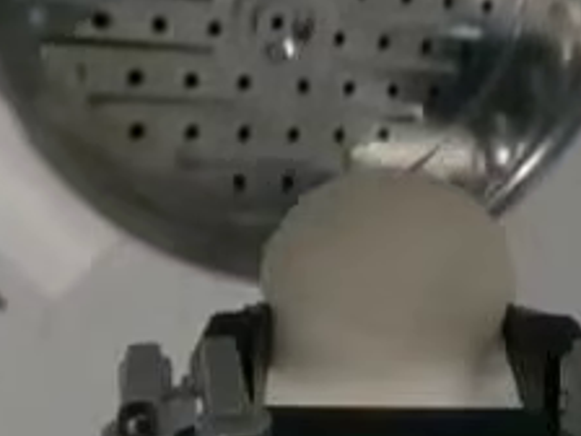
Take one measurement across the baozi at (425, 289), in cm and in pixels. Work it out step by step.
Physical size ≈ 7.0 cm
Edges: (263, 289), (514, 289)
Apparent size = 514 - 263 = 251 px
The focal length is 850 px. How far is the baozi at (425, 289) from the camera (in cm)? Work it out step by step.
Depth = focal length · physical size / apparent size = 850 · 7.0 / 251 = 23.7 cm
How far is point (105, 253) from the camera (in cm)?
51.1
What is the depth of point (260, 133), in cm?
38.9
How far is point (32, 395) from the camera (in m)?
0.506
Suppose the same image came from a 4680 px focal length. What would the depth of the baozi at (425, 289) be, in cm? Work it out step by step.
Depth = focal length · physical size / apparent size = 4680 · 7.0 / 251 = 130.5 cm
